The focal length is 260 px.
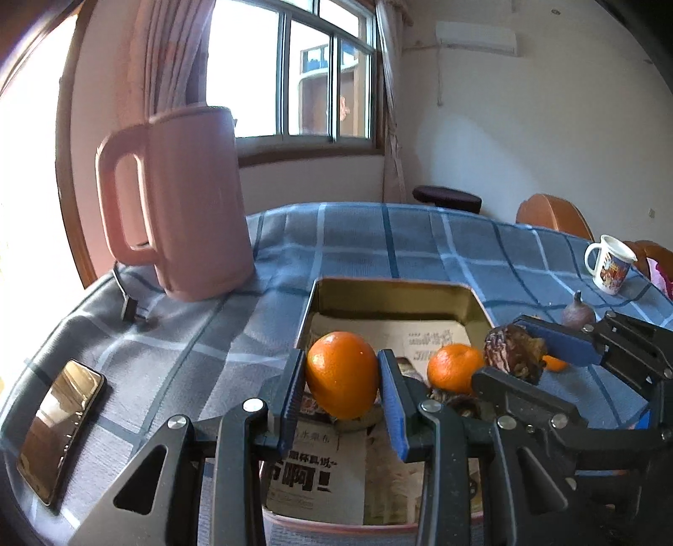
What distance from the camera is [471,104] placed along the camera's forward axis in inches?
67.45

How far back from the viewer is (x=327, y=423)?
0.15m

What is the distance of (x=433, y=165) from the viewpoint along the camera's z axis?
224.2 centimetres

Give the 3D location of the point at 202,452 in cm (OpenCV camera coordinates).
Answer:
(-4.3, 5.1, 6.1)

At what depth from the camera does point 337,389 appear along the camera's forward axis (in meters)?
0.10

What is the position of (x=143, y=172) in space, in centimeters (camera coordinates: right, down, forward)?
(-21.0, -12.6, 19.6)

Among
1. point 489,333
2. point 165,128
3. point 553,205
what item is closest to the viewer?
point 489,333

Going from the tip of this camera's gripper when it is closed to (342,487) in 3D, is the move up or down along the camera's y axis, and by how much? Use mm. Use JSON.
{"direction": "down", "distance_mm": 78}

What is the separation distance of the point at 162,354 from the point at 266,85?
1.46 m

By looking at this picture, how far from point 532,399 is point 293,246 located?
34.8 cm

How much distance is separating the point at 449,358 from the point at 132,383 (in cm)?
25.7

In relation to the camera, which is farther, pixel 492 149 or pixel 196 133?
pixel 492 149

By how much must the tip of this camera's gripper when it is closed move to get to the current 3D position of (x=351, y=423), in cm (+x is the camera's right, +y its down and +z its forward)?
(0.9, 5.0, 1.8)

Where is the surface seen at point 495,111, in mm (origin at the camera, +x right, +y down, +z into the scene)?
(1438, -1632, 1616)

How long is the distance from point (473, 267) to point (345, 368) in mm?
311

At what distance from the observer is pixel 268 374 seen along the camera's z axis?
190 millimetres

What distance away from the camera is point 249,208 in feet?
3.82

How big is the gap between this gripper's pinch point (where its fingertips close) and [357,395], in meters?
0.03

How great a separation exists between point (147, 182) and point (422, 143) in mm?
2608

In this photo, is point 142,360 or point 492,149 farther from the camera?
point 492,149

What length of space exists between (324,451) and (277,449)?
88mm

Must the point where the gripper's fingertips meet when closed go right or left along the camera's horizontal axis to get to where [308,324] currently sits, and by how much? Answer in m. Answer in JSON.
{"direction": "left", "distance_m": 0.023}

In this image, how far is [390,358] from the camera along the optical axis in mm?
108

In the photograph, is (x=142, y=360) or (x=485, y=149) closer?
(x=142, y=360)

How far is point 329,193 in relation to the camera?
66.35 inches

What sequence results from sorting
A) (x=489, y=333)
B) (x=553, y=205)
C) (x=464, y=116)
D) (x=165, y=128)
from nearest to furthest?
(x=489, y=333), (x=165, y=128), (x=553, y=205), (x=464, y=116)

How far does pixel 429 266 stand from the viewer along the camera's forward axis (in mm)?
343
